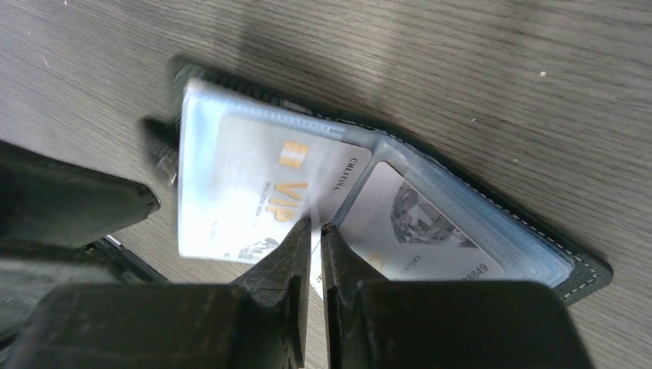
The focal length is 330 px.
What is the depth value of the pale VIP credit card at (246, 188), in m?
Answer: 0.135 metres.
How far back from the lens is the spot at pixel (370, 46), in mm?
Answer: 108 millimetres.
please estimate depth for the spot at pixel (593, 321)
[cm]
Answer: 11.1 centimetres.
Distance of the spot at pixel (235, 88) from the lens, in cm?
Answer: 14.8 centimetres.
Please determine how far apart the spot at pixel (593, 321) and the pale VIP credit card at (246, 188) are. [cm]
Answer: 13.3 centimetres.
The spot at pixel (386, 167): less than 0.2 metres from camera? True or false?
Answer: True.
